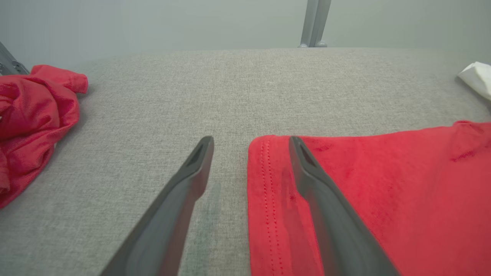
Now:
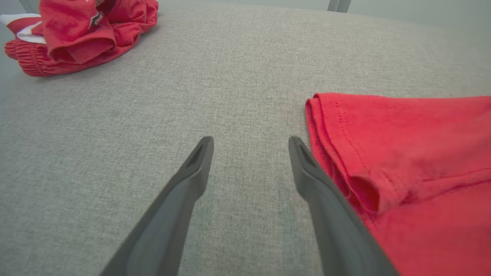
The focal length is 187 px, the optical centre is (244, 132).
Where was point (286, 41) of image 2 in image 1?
[258, 130]
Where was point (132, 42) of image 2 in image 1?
[38, 166]
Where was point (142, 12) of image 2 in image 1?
[49, 116]
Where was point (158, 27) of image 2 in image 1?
[86, 118]
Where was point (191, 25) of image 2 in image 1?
[130, 111]
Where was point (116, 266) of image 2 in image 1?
on the gripper
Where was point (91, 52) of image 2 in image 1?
out of view
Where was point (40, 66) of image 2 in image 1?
out of view
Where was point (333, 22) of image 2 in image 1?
[315, 78]
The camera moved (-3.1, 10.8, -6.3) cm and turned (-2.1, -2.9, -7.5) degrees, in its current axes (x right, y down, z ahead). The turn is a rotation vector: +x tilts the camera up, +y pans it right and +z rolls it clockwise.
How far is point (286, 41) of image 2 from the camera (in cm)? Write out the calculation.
In image 1: (258, 130)
Lens distortion: small
With the camera's turn undone = (258, 130) rotated by (2.1, 2.9, 7.5) degrees = (268, 126)
Parallax in y = 126 - 41 = 85 px
Pixels from centre = 126 - 132 = -6 px
Depth = (focal length × move down - pixels from centre × move ahead) / parallax = (187 × 10.8 - (-6) × (-6.3)) / 85 = (2019.6 - 37.8) / 85 = 1981.8 / 85 = 23.3 cm
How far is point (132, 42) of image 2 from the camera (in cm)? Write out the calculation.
In image 1: (38, 166)
Lens distortion: too large to triangulate
Depth by eye ≈ 21.7 cm
